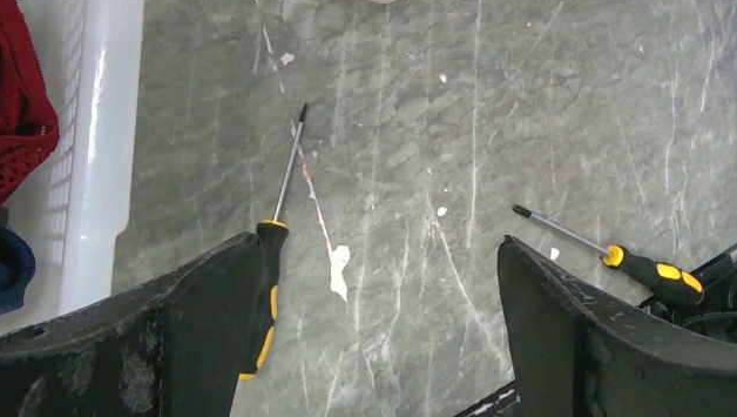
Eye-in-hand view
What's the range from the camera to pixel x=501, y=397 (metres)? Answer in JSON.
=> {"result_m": 0.359}
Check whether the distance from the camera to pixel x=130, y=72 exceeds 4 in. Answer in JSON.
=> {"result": true}
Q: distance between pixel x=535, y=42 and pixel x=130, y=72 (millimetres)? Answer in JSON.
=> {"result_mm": 315}
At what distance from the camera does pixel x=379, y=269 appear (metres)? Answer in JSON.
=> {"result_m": 0.327}
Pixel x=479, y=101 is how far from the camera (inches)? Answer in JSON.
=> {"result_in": 14.4}
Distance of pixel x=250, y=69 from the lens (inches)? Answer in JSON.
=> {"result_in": 11.8}
